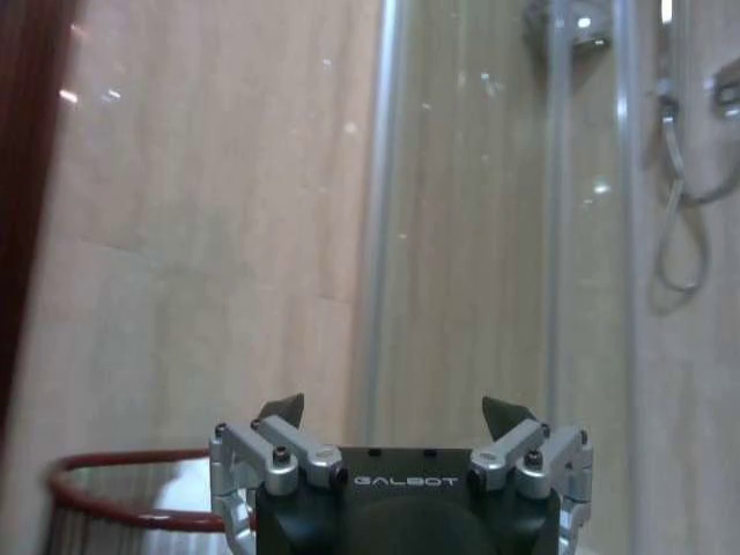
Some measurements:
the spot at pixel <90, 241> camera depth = 0.47 m
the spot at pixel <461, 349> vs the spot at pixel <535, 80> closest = The spot at pixel <461, 349>
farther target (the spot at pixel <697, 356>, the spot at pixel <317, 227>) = The spot at pixel <697, 356>
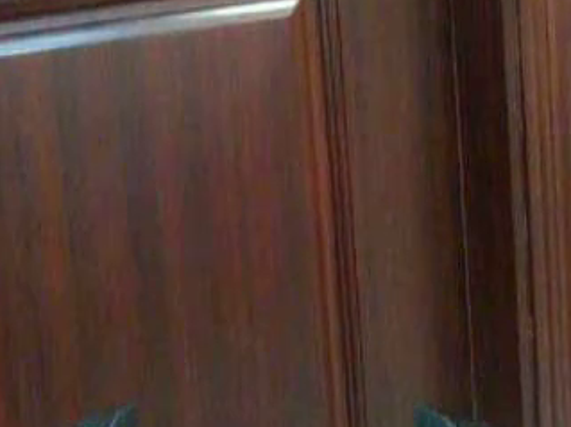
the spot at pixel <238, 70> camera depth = 0.55 m
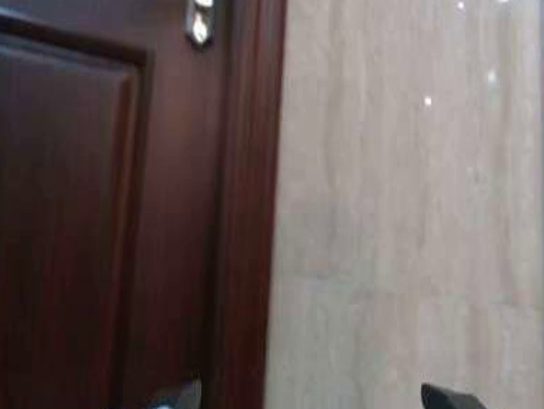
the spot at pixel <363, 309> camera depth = 0.66 m
